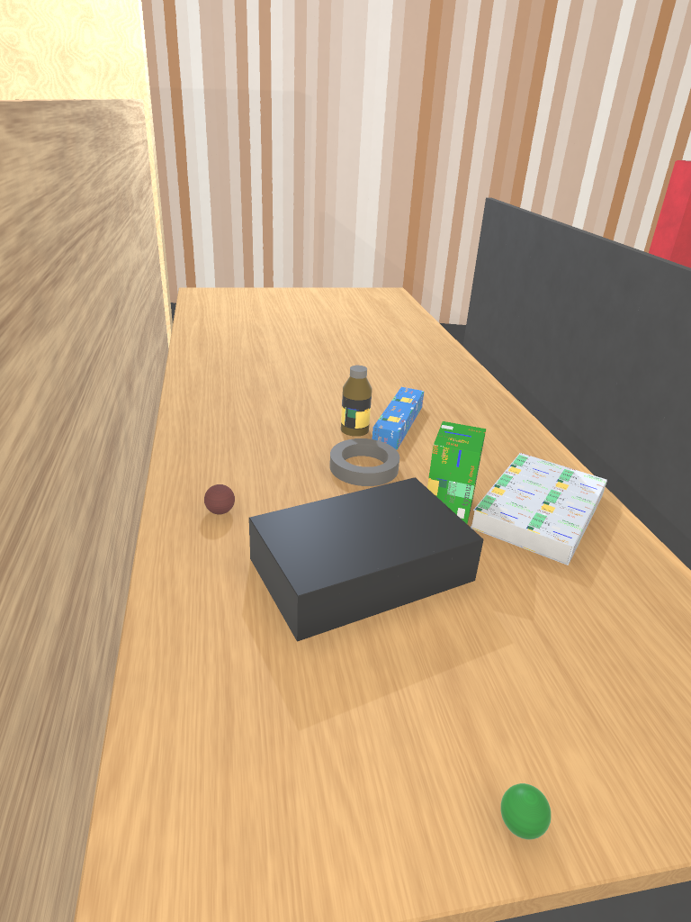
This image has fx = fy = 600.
The range from the camera to the box at (361, 555) is 69.4 centimeters.
The distance from the camera to the spot at pixel (601, 315) is 137.0 centimeters.
The actual distance between the box at (361, 555) and the spot at pixel (524, 467) is close to 38.7 centimeters.
